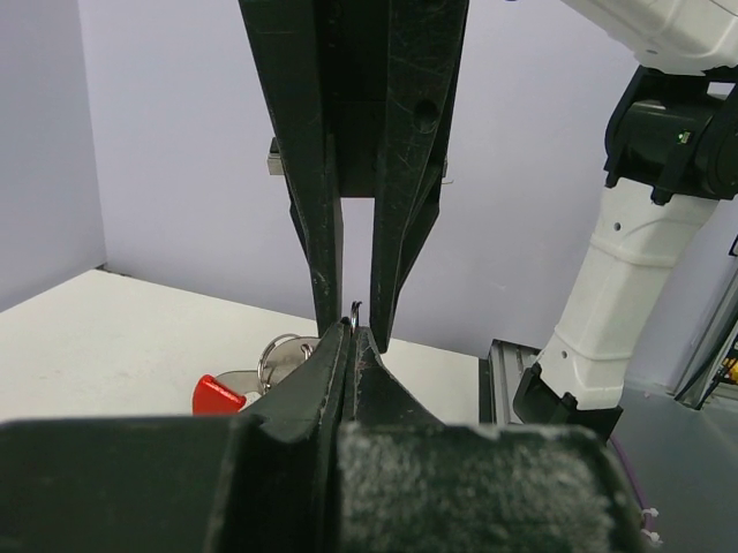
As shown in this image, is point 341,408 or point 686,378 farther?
point 686,378

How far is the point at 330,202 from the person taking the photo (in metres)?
0.152

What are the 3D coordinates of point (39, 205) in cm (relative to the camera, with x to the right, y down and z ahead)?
(-51.6, -12.0, 70.7)

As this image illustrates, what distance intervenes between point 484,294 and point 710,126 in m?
0.463

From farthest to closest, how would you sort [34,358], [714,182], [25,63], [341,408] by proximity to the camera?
[25,63], [34,358], [714,182], [341,408]

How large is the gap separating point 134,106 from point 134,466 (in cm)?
85.5

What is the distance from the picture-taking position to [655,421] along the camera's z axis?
0.629 meters

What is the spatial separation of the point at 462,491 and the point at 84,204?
36.54 inches

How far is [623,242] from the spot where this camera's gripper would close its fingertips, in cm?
29.3

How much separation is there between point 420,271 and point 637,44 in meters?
0.483

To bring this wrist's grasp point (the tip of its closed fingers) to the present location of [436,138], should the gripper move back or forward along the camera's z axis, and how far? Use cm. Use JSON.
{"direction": "forward", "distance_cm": 2.4}

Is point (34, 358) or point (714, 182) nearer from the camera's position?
point (714, 182)

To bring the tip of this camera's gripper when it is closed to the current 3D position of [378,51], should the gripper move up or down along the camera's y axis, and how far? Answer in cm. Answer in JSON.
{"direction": "up", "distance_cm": 9.3}

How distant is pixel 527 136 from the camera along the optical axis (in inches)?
24.98

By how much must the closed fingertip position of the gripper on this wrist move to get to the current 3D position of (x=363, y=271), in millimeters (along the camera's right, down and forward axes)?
(0, -35, 618)

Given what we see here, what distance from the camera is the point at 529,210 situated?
2.207 ft

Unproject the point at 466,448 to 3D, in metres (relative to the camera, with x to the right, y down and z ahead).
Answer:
(0.007, 0.012, 0.032)

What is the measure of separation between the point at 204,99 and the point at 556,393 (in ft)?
2.147

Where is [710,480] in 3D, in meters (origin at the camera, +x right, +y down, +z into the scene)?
(0.415, 0.240, 0.540)

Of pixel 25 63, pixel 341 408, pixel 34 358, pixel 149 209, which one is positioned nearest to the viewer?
pixel 341 408

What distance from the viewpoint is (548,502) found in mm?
30

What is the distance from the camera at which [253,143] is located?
0.724m

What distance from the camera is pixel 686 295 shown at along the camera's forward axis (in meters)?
0.654

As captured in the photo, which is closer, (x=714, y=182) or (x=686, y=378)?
(x=714, y=182)

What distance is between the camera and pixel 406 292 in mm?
768

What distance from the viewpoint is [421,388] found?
631 mm

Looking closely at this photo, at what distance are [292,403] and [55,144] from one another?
82.4 cm
